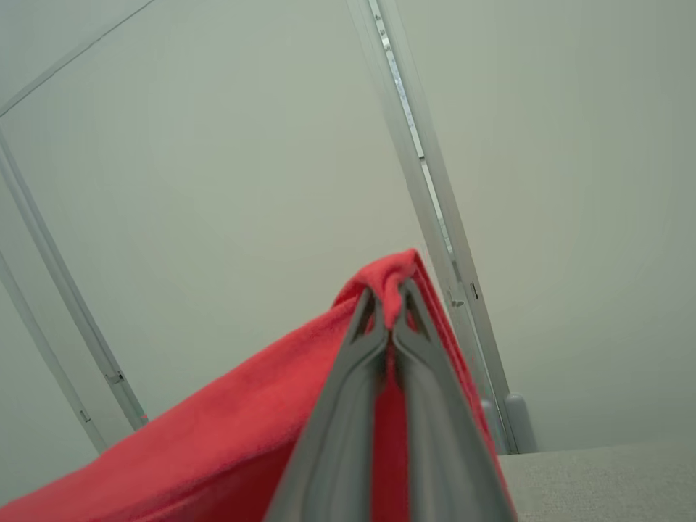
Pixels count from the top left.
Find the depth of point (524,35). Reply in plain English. From the viewpoint of this photo, point (524,35) is 466 mm away.
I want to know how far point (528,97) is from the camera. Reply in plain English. Point (528,97) has a depth from the camera of 481 mm.
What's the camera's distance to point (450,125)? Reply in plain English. Judging by eye, point (450,125) is 531 mm from the camera.
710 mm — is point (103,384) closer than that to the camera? No
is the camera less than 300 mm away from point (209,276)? No
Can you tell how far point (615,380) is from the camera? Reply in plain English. Looking through the camera, point (615,380) is about 523 mm away.
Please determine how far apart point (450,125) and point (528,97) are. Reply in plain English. The estimated distance from point (528,97) to point (450,125) is 114 mm.
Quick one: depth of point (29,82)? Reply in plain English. The distance from the camera to point (29,82) comes out to 766 mm.
